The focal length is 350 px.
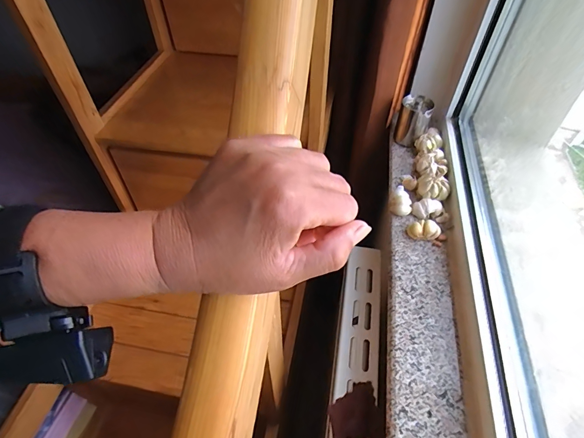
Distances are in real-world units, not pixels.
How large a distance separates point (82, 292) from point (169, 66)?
2.831 ft

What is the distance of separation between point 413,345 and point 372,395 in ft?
0.331

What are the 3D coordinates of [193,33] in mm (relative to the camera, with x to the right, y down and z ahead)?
(-266, -500, 957)

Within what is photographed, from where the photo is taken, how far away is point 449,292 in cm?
51.3

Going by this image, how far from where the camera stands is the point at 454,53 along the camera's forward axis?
28.49 inches

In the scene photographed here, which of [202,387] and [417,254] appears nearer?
[202,387]

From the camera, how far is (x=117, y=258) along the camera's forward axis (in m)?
0.193

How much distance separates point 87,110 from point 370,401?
0.743 m

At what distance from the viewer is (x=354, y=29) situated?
68.9 centimetres

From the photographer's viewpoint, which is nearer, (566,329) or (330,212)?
(330,212)

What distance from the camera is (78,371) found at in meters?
0.202

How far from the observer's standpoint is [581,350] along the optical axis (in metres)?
0.472

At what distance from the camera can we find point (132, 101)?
2.703 feet

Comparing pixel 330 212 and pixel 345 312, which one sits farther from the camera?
pixel 345 312

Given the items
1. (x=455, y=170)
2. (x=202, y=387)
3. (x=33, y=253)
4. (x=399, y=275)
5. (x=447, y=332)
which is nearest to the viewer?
(x=33, y=253)

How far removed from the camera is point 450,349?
0.460 metres

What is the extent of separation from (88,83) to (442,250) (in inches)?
45.98

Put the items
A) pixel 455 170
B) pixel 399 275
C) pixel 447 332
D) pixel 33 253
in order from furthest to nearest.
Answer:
pixel 455 170 > pixel 399 275 > pixel 447 332 > pixel 33 253

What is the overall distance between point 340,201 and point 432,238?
0.417m

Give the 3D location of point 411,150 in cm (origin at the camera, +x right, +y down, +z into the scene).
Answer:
(24.1, -13.9, 71.7)

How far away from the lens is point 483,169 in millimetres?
631

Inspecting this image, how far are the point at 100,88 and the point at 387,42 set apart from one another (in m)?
0.984

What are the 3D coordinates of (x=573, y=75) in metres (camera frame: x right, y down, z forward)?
(0.517, -0.264, 0.652)
